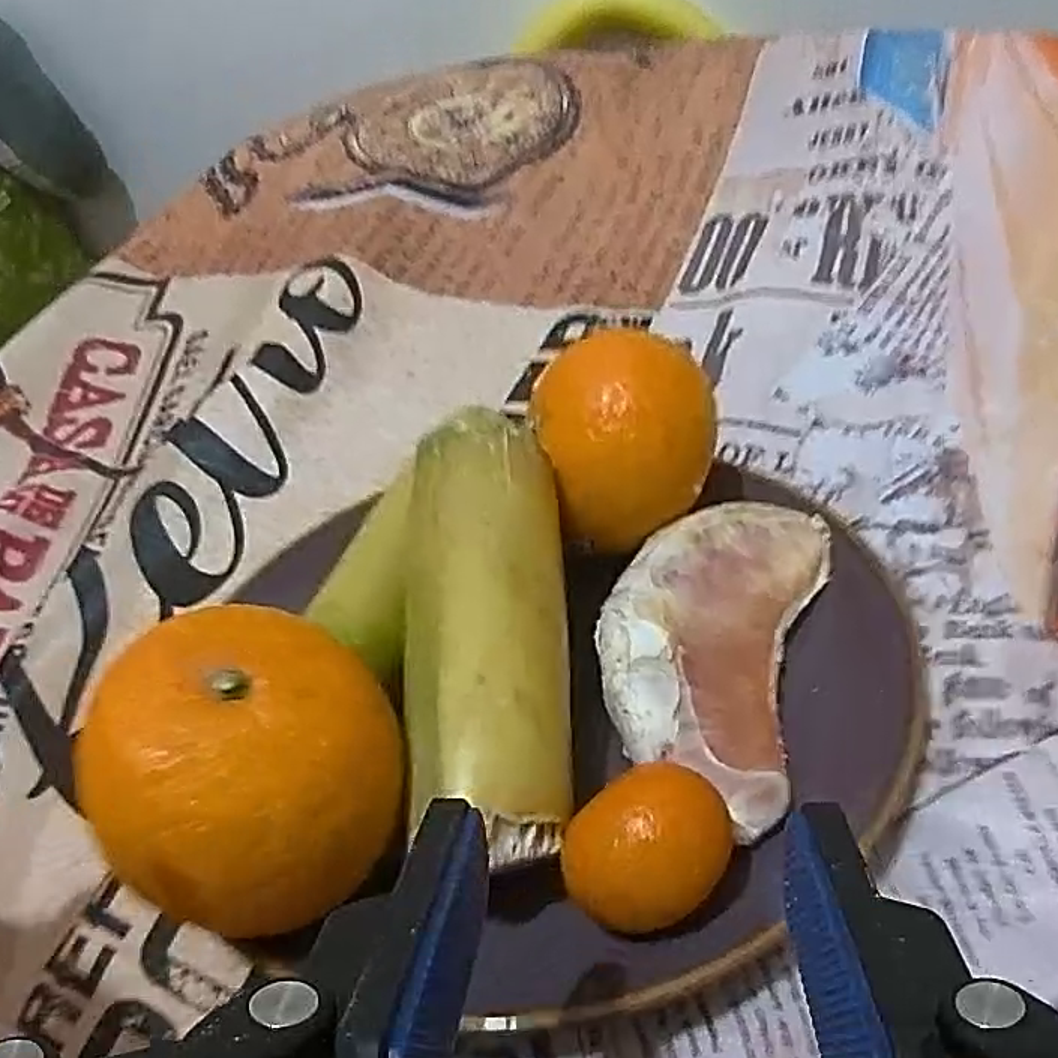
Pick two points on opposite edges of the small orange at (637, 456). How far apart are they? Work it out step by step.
True size ~ 5.7 cm
Edges: (598, 330), (660, 527)
Apparent size = sqrt((660 - 598)**2 + (527 - 330)**2) = 207 px
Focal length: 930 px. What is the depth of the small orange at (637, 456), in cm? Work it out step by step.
Distance from the camera = focal length * true size / apparent size = 930 * 5.7 / 207 = 25.6 cm
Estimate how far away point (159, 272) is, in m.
0.434
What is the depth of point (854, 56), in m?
0.426
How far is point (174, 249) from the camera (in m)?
0.443
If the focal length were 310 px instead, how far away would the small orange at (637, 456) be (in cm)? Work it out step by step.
Distance from the camera = focal length * true size / apparent size = 310 * 5.7 / 207 = 8.5 cm
